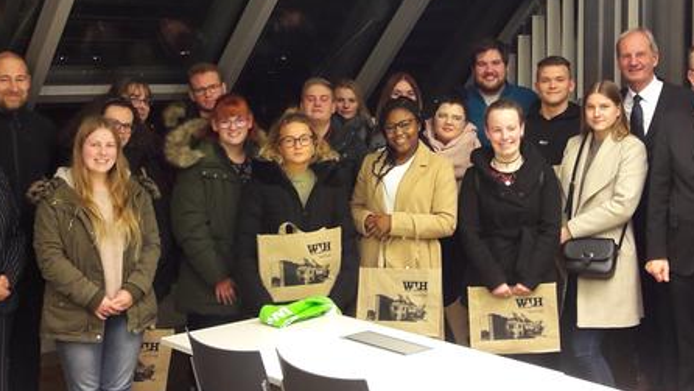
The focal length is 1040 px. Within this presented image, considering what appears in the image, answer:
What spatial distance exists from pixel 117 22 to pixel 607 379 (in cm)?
320

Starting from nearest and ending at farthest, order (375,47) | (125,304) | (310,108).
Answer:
(125,304)
(310,108)
(375,47)

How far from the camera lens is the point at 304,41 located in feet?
21.1

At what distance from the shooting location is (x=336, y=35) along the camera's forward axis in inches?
258

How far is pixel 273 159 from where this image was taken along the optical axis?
433 centimetres

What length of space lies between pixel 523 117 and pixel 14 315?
2351 millimetres

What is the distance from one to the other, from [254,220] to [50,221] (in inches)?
31.4

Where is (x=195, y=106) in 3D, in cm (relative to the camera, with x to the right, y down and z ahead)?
(-76, -44, 525)

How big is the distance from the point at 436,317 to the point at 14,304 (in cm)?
173

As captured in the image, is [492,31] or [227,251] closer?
[227,251]

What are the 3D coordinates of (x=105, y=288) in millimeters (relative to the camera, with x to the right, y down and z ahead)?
(-945, 365, 4134)

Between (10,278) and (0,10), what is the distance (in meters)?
1.70

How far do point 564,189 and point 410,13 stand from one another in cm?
232

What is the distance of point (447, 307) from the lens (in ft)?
16.6

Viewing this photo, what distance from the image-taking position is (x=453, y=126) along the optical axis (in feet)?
15.6

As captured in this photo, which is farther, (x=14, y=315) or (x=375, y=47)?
(x=375, y=47)

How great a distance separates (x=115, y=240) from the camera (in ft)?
13.7

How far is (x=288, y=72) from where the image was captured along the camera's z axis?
6.54 meters

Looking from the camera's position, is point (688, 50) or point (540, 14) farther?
point (540, 14)

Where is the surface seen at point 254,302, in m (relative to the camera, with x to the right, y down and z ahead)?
(-0.38, 0.44, 4.31)

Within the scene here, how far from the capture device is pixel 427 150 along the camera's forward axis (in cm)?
449

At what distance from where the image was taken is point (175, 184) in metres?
4.68

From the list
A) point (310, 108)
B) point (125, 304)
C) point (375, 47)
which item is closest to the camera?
point (125, 304)
